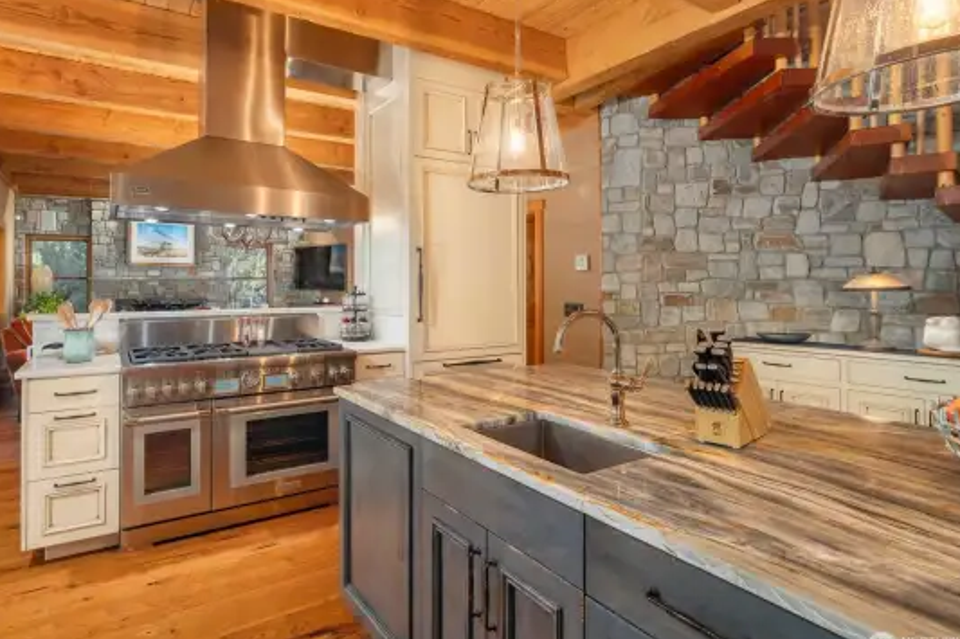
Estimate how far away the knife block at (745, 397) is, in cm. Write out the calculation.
Edges: (737, 358), (737, 449)
Actual span ≈ 21.4 cm
Span in pixels = 449 - 358 = 91 px
Focal length ≈ 560 px
Depth = focal length · actual span / span in pixels = 560 · 21.4 / 91 = 131.7 cm
